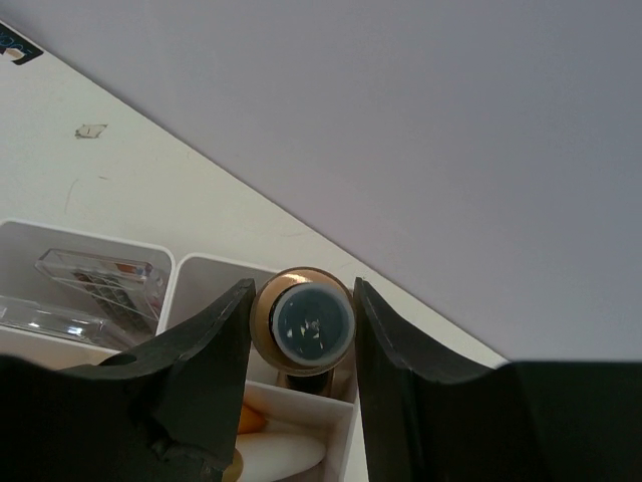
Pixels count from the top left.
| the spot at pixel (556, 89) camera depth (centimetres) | 15.2 |
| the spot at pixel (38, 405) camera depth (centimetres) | 3.2 |
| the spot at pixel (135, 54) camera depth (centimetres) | 35.2 |
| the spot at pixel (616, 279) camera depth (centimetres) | 19.6 |
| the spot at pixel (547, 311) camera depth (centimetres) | 24.5 |
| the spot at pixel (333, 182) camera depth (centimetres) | 29.5 |
